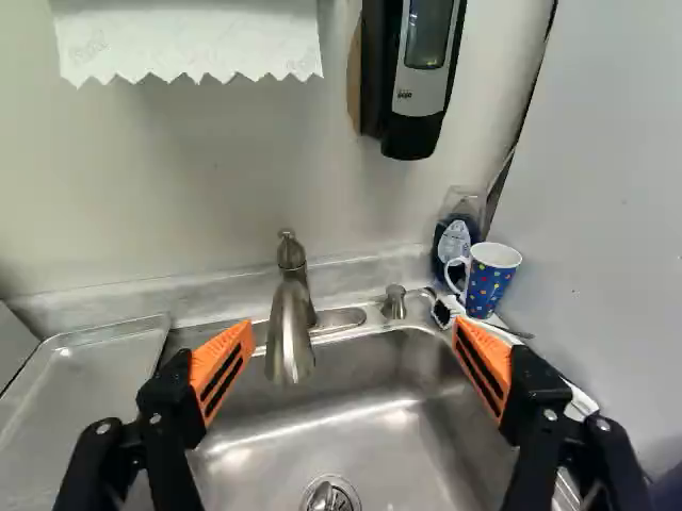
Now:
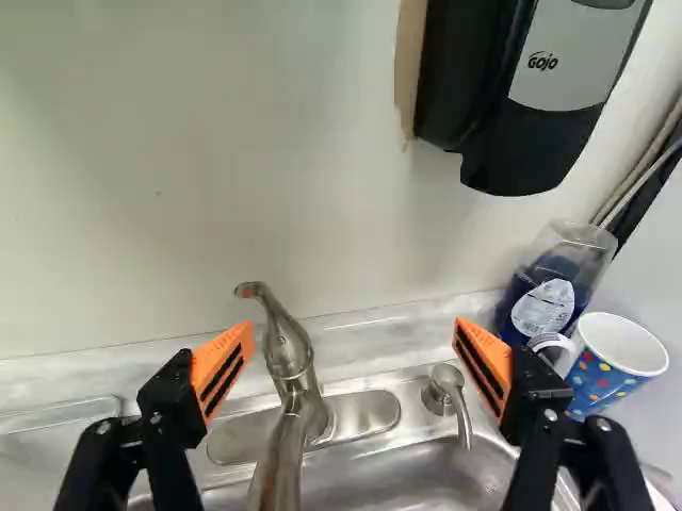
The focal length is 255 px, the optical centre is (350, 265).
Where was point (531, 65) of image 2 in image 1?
[399, 96]
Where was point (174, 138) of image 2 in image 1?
[230, 133]
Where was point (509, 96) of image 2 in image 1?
[393, 110]
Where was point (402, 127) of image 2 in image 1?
[354, 129]
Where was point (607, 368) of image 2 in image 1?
[483, 267]
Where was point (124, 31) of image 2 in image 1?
[211, 79]
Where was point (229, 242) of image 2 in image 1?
[254, 197]
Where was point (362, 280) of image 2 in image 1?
[338, 229]
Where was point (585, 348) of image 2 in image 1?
[473, 259]
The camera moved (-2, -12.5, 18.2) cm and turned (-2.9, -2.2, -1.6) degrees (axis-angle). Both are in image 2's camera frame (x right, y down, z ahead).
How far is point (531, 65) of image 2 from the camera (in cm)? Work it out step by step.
Same point in image 1: (399, 96)
Lens distortion: small
Corrected for the turn = (399, 96) rotated by (2.9, 2.2, 1.6) degrees = (416, 77)
Disparity in x = 416 - 531 = -115 px
Pixels from centre = 416 - 350 = 66 px
Depth = (focal length * move right - pixels from centre * move ahead) / disparity = (255 * (-2) - 66 * 18.2) / (-115) = (-510 - 1201.2) / (-115) = -1711.2 / (-115) = 14.9 cm
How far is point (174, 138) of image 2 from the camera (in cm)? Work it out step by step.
Same point in image 1: (230, 133)
Lens distortion: small
Corrected for the turn = (230, 133) rotated by (2.9, 2.2, 1.6) degrees = (242, 115)
Disparity in x = 242 - 174 = 68 px
Pixels from centre = 242 - 350 = -108 px
Depth = (focal length * move right - pixels from centre * move ahead) / disparity = (255 * (-2) - (-108) * 18.2) / 68 = (-510 - (-1965.6)) / 68 = 1455.6 / 68 = 21.4 cm
